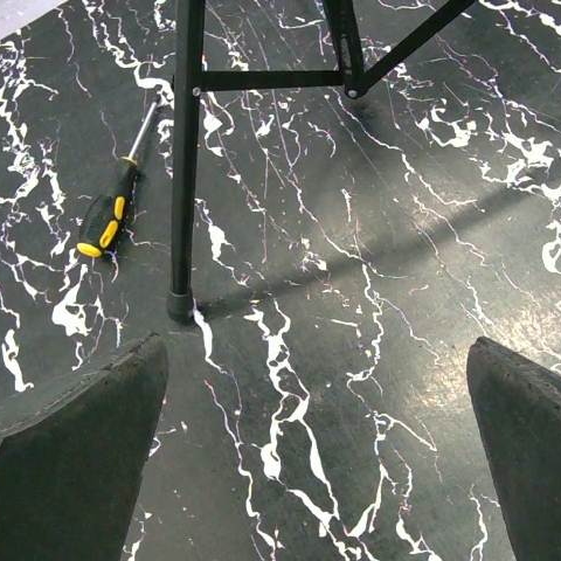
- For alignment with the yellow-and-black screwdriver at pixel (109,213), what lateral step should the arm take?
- Left by 16.0 cm
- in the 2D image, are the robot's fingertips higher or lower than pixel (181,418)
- Higher
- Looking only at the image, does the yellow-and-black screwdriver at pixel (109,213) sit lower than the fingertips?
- No
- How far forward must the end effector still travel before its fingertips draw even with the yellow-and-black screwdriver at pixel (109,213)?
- 20.3 cm
